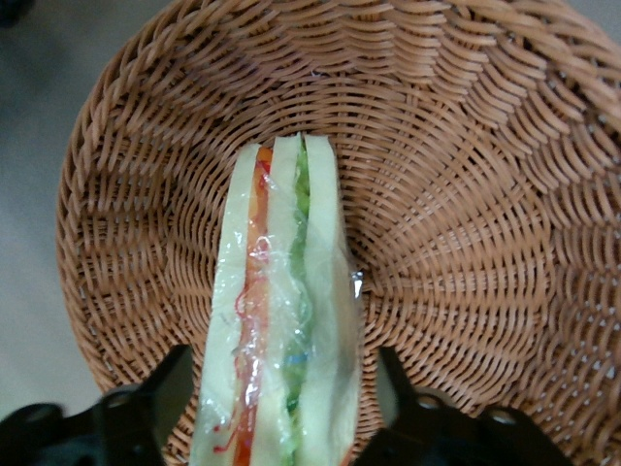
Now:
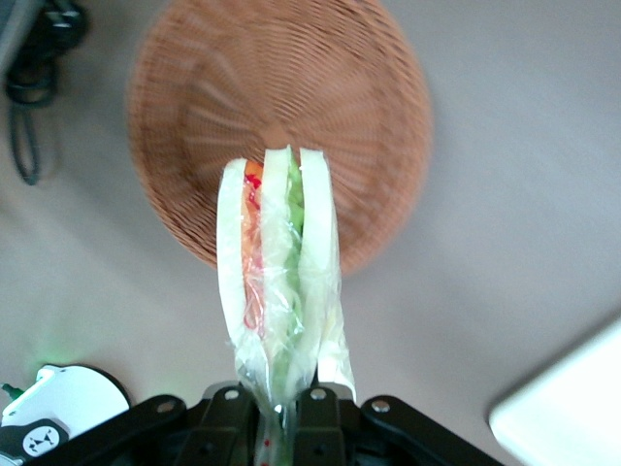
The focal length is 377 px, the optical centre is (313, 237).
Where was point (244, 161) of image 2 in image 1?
moved
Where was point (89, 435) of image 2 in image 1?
on the gripper
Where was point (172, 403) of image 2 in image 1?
on the gripper
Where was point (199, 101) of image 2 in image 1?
[207, 184]
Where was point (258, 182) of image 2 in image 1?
moved
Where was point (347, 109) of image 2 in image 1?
[486, 280]
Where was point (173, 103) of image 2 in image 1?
[157, 179]
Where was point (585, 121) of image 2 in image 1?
out of view
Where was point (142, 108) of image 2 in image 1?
[91, 184]
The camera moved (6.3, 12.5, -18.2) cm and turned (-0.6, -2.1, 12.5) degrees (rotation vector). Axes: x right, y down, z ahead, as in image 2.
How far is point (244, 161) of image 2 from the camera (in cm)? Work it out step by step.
In image 1: it moved, so can't triangulate
Estimated depth ~ 18.4 cm
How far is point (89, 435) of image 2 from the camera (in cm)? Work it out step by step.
In image 1: it moves with the camera, so can't triangulate
Estimated depth ~ 9.5 cm
